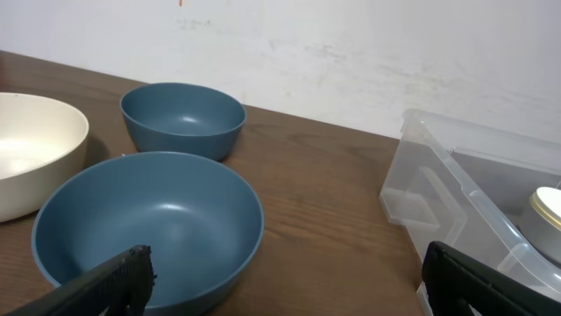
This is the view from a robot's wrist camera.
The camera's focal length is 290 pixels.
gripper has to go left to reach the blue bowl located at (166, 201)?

yes

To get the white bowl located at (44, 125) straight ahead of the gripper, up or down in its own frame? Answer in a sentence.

Shift down.

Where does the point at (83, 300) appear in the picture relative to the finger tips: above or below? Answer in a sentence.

The point at (83, 300) appears below the finger tips in the picture.

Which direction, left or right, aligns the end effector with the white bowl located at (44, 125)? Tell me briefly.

Left, no doubt.

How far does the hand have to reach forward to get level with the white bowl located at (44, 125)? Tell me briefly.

Roughly 24.9 cm ahead of the tips.

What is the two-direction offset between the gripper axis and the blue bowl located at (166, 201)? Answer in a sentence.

Move 12.8 cm left and 10.8 cm down.

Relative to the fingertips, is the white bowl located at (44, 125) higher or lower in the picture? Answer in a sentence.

The white bowl located at (44, 125) is higher in the picture.

